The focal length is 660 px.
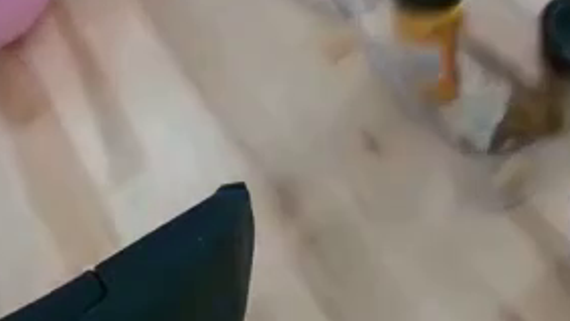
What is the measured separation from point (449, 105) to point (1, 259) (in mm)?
318

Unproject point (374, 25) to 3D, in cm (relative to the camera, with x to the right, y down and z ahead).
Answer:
(6.6, -9.8, 47.0)

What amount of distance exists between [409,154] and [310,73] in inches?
3.82

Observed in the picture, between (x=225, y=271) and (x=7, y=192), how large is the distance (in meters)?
0.448

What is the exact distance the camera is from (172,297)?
75mm

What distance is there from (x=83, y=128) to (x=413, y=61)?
0.251 m

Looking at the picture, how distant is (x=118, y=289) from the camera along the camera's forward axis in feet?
0.243

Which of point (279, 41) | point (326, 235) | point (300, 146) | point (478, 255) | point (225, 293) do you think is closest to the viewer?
point (225, 293)

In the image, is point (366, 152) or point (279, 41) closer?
point (366, 152)

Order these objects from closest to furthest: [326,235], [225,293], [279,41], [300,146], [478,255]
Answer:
1. [225,293]
2. [478,255]
3. [326,235]
4. [300,146]
5. [279,41]

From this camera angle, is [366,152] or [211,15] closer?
[366,152]

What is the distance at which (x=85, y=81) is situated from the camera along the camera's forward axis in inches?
20.59

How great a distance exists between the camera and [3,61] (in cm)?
55.6

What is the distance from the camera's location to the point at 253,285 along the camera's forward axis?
0.415 metres

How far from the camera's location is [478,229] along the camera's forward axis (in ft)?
1.271

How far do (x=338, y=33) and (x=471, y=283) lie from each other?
0.667 feet

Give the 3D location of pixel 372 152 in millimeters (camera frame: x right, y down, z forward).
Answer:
(58, -6, 428)

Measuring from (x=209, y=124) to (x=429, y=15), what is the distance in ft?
0.618

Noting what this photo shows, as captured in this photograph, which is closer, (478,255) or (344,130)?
(478,255)

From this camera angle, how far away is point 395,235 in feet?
1.316

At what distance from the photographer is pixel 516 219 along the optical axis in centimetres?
38.3

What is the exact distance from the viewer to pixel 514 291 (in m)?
0.367

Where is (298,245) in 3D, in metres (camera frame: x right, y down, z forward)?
(0.010, 0.052, 0.417)
